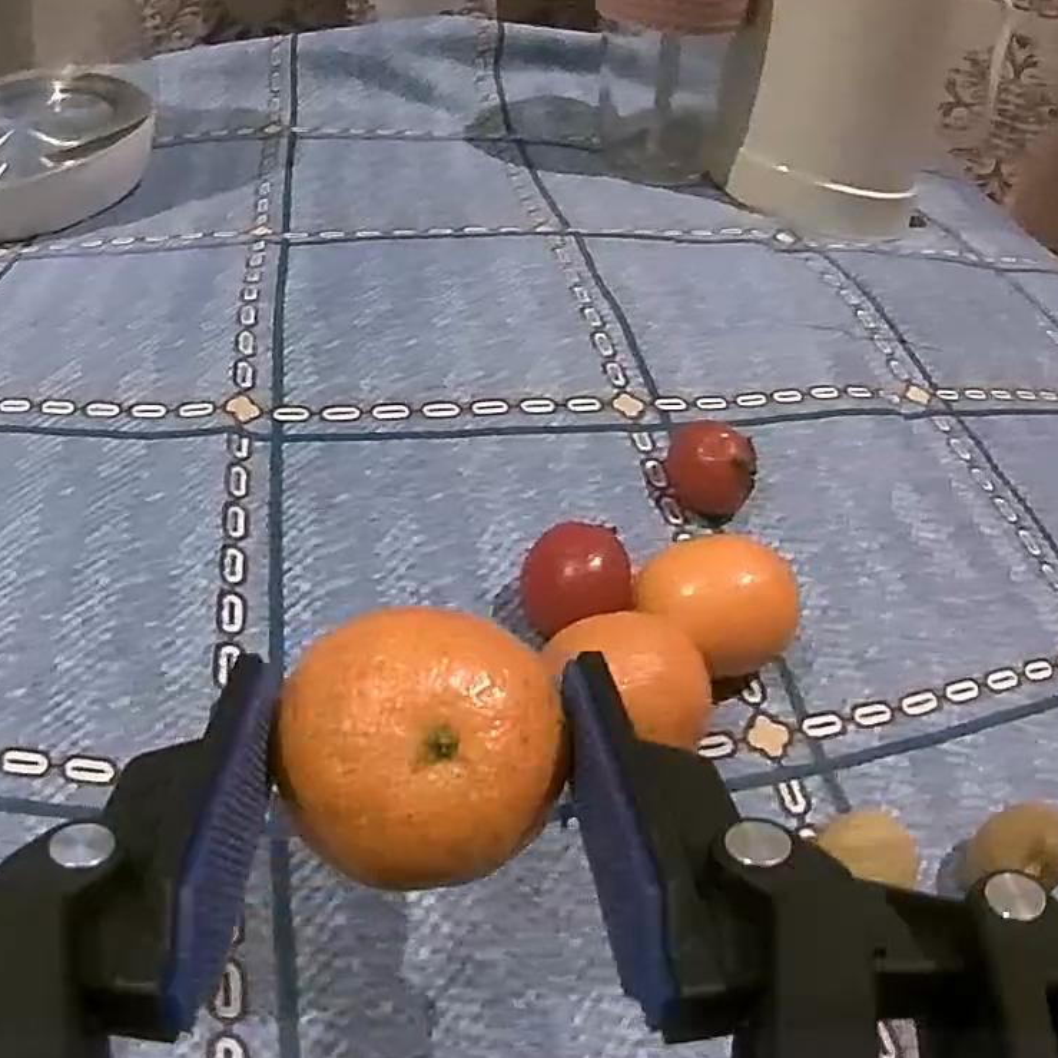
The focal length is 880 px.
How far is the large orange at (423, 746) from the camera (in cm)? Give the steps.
Physical span ≈ 3.7 cm
Endpoints: (276, 756), (561, 738)
Span in pixels = √((561 − 276)² + (756 − 738)²) = 286 px
Depth = focal length × physical span ÷ span in pixels = 880 × 3.7 ÷ 286 = 11.4 cm
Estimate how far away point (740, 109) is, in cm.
43.4
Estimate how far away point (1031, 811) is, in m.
0.149
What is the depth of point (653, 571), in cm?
20.0
